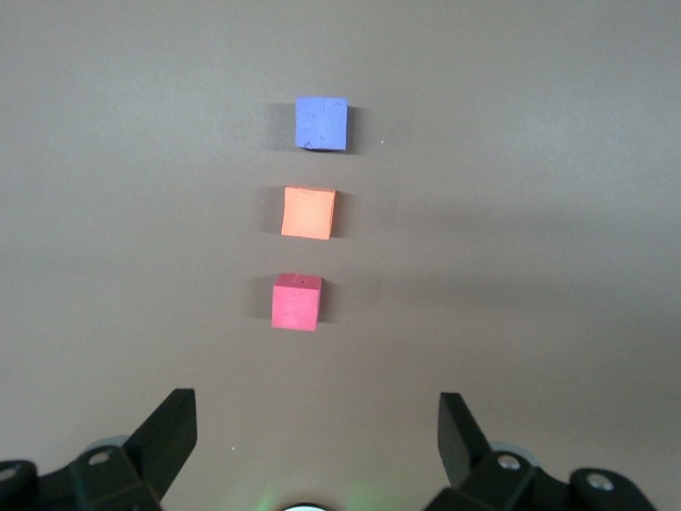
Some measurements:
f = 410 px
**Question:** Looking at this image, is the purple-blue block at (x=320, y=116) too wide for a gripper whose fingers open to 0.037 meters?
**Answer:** Yes

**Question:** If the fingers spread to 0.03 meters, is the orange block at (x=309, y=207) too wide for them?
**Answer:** Yes

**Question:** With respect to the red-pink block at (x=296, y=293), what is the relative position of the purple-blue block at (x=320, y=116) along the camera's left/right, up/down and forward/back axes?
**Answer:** Right by 0.035 meters, up by 0.215 meters, back by 0.053 meters

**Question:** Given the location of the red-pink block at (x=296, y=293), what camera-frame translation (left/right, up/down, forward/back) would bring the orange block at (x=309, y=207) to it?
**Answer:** Left by 0.019 meters, down by 0.110 meters, forward by 0.031 meters

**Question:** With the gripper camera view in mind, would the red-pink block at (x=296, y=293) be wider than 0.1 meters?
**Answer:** No

